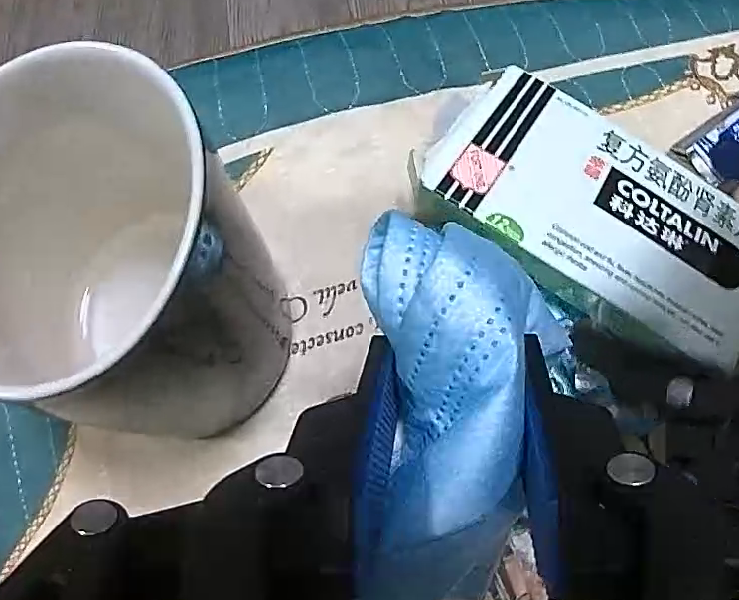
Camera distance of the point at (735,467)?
The point at (735,467) sits about 11.8 cm away.
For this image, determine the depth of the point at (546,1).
25.3 cm from the camera.
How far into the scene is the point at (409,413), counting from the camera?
11.2 cm or so.
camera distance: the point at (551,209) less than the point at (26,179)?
no
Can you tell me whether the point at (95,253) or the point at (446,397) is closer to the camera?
The point at (446,397), it seems.
